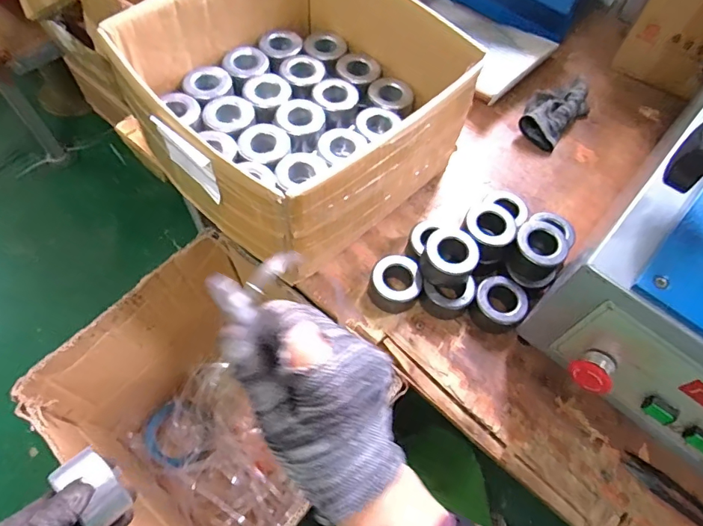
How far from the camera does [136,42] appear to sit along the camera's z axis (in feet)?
1.690

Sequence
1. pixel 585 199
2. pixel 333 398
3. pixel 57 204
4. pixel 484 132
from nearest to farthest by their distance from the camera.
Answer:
pixel 333 398, pixel 585 199, pixel 484 132, pixel 57 204

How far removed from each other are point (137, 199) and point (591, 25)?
1.242m

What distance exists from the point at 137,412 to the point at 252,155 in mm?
443

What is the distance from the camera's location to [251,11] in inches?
23.99

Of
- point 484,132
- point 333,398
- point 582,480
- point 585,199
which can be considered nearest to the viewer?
point 333,398

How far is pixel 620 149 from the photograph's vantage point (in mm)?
691

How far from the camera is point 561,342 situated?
1.523 feet

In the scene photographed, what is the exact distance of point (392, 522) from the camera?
0.776ft

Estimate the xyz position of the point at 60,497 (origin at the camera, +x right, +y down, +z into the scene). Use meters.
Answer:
(-0.217, 0.175, 0.336)

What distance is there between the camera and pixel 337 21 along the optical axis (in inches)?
25.44

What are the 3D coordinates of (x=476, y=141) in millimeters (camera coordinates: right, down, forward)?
(194, -188, 693)

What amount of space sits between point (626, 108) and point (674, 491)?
57.9 cm

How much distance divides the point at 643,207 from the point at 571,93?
367mm

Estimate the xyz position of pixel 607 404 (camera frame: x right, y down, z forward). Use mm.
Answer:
(286, 158, 500)

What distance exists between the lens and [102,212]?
1348mm

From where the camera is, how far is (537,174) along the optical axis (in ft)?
2.185

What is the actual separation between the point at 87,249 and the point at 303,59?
1040mm

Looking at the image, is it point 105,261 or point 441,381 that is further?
point 105,261

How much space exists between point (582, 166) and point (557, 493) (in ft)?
1.493

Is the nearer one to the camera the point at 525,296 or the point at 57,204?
the point at 525,296

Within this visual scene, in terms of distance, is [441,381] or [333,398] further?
[441,381]

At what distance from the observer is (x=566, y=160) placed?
0.678m
